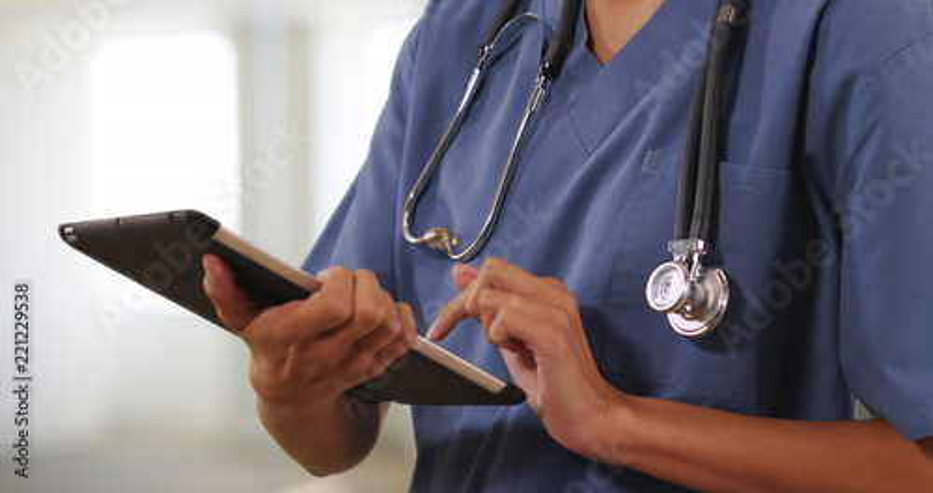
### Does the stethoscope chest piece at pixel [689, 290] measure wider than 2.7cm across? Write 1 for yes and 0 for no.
1

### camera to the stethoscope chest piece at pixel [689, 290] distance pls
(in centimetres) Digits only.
76.6

